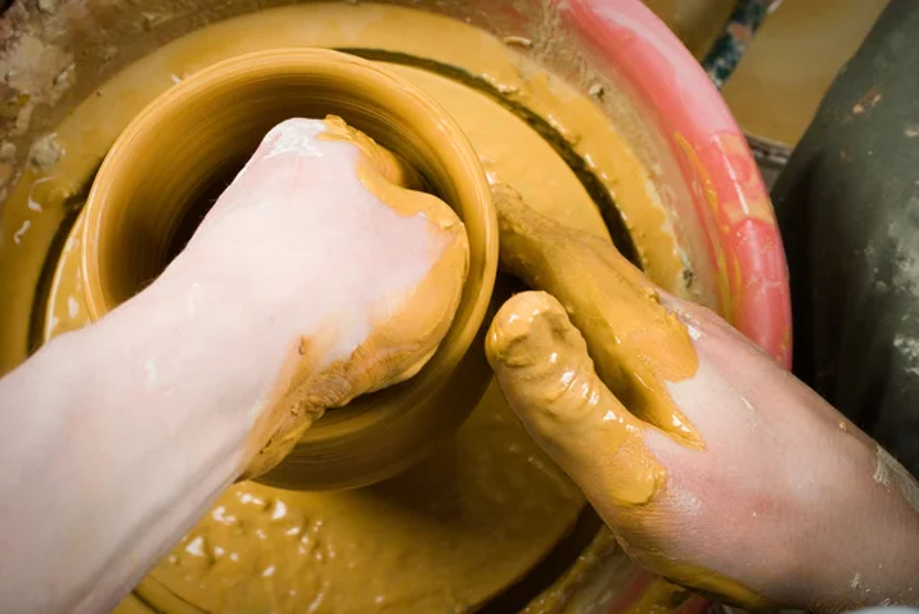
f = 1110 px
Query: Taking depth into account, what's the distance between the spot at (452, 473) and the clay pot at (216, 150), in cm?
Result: 17 cm
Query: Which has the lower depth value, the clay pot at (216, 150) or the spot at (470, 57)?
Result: The clay pot at (216, 150)
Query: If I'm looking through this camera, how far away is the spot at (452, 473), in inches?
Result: 18 in
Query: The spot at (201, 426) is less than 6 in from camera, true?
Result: No
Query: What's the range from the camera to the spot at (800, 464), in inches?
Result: 15 in
